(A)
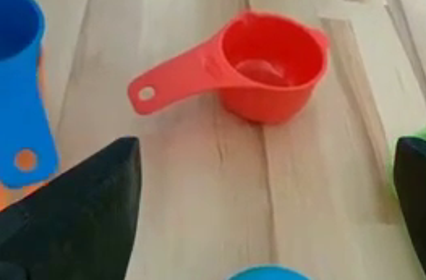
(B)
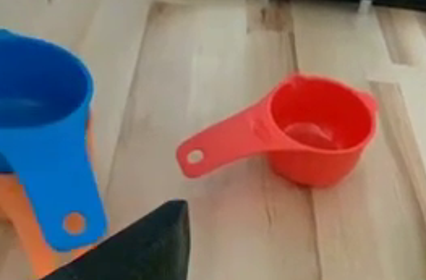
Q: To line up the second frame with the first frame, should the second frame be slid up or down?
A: Up
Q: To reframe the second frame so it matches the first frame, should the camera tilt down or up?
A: Down
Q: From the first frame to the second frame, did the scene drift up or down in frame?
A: Down
